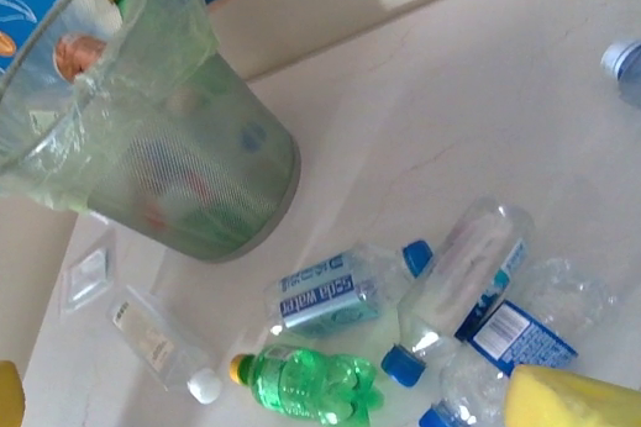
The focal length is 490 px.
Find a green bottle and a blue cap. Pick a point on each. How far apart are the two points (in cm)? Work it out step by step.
Green bottle: at (301, 383), depth ≈ 40.4 cm
Blue cap: at (400, 364), depth ≈ 37.8 cm
Offset in the image plane ≈ 7.8 cm
Depth offset = 40.4 − 37.8 = 2.6 cm
Distance = √(offset in the image plane² + depth offset²) = √(7.8² + 2.6²) = 8.2 cm
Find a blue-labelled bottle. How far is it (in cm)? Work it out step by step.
Pixel: (458, 290)
Opposite edges: (394, 377), (517, 208)
Span in the image = √((517 − 394)² + (377 − 208)²) = 209 px
Actual span ≈ 16.1 cm
Distance = focal length × actual span ÷ span in the image = 490 × 16.1 ÷ 209 = 37.7 cm
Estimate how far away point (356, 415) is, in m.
0.38
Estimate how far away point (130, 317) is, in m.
0.59
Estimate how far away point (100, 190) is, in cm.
46.4
